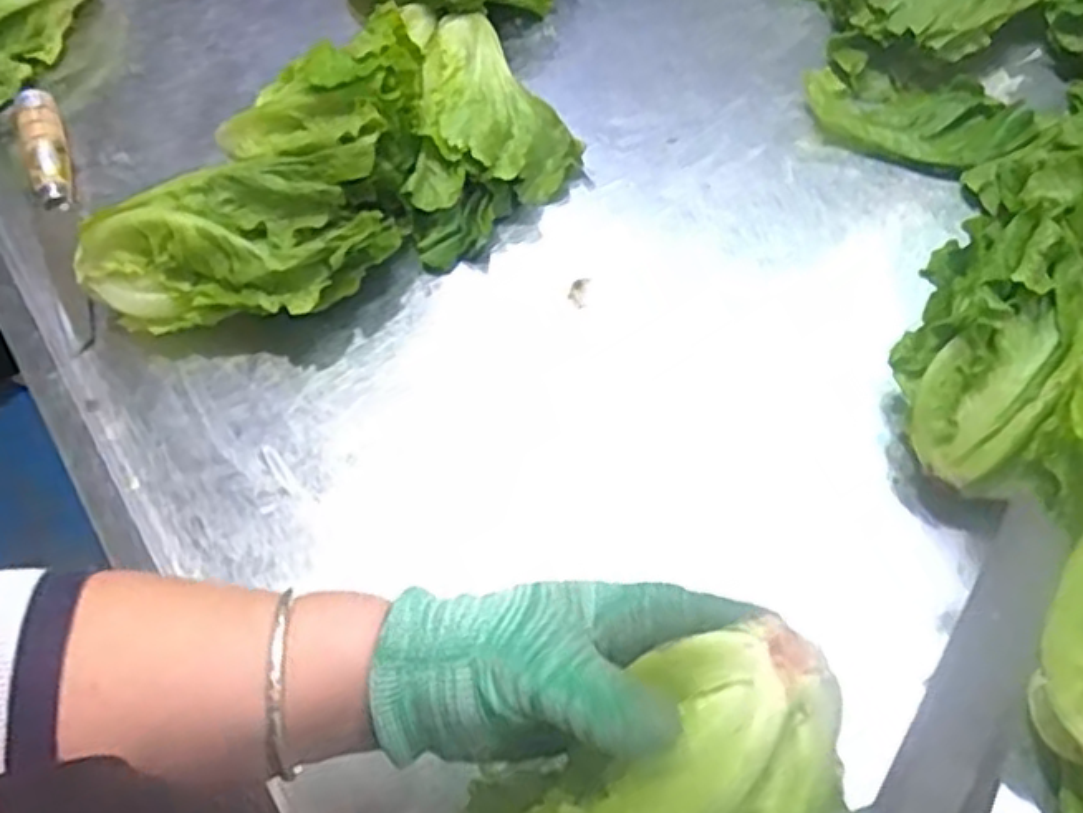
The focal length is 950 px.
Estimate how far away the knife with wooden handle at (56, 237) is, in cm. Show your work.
Endpoints: (29, 87), (93, 343)
Actual size ≈ 16.4 cm
Apparent size = √((93 − 29)² + (343 − 87)²) = 264 px
Distance from the camera = focal length × actual size ÷ apparent size = 950 × 16.4 ÷ 264 = 59.0 cm
